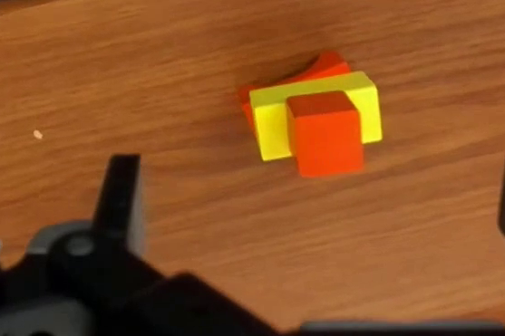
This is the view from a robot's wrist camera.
What's the camera's distance to the orange block at (319,113) (centimetres)? A rough figure will do.
30 cm
how far away is the yellow block at (267,98) from the camera in this shot
I need it in centimetres. A rough figure will do.
34 cm
What would you say the width of the orange block at (319,113) is (centimetres)? A rough figure will do.
3 cm
What is the distance between the yellow block at (267,98) and the orange block at (319,113), measured point to point (centimetres)? A rough figure will do.
4 cm
